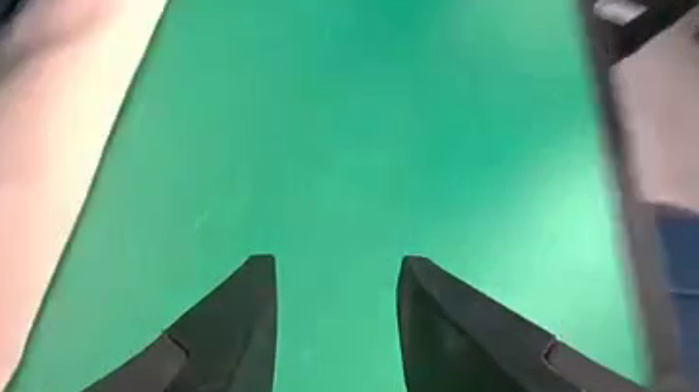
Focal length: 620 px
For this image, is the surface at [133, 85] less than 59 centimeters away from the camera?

Yep

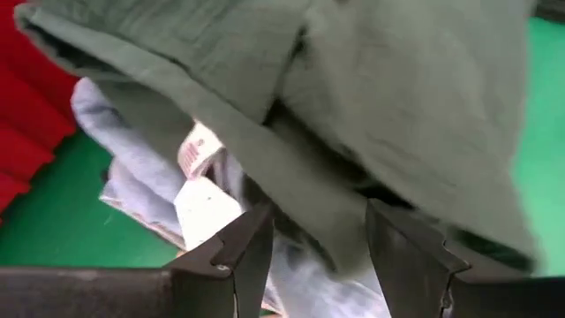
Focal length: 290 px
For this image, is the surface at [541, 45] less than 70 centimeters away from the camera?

Yep

